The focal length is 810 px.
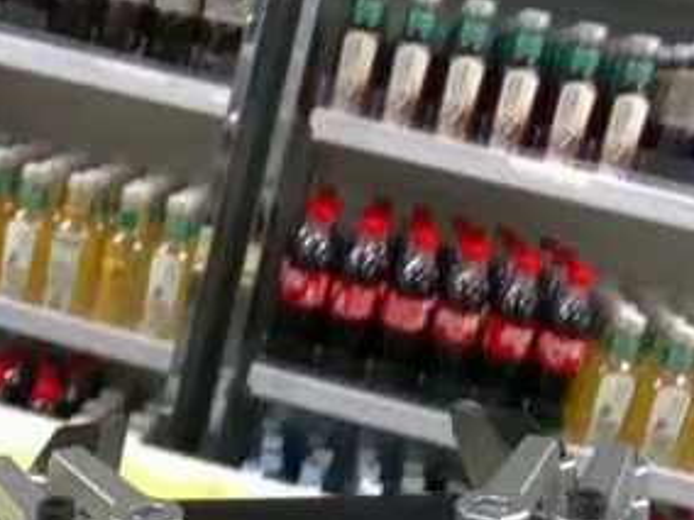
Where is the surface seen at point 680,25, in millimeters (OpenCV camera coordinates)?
(415, -294, 1048)

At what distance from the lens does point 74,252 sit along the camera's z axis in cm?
86.7

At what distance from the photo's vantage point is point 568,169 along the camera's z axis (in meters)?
0.88

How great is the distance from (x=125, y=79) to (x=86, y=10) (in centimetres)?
11.9

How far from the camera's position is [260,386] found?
0.87 metres

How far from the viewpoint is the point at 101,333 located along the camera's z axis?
0.86 metres

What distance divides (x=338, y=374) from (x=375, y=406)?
0.192 ft

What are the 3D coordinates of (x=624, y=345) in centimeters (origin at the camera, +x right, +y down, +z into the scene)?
(29.0, 9.0, 88.2)

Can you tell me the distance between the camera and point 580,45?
88.4 cm

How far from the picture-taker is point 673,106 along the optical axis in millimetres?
899

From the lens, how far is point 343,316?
0.89 m

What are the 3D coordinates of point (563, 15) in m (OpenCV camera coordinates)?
(0.269, -0.307, 1.041)

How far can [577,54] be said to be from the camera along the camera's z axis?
884 millimetres

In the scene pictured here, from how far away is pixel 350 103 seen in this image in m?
0.89

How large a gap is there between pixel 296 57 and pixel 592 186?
338mm
